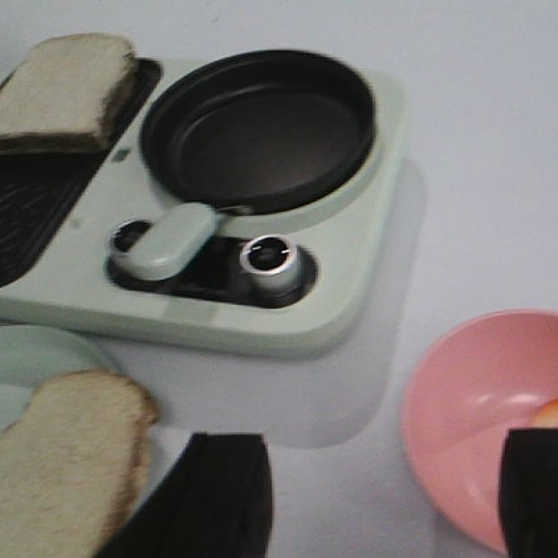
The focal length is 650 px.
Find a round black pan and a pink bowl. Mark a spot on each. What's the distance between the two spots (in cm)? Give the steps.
Round black pan: at (260, 131), depth ≈ 47.0 cm
Pink bowl: at (480, 383), depth ≈ 35.9 cm
Difference in the image plane ≈ 21.8 cm
Depth difference = 47.0 − 35.9 = 11.1 cm
Distance = √(difference in the image plane² + depth difference²) = √(21.8² + 11.1²) = 24.5 cm
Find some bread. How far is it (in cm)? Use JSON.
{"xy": [56, 484], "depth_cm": 35.8}
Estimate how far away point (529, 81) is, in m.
0.563
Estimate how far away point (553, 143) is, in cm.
51.2
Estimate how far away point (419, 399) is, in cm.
32.8
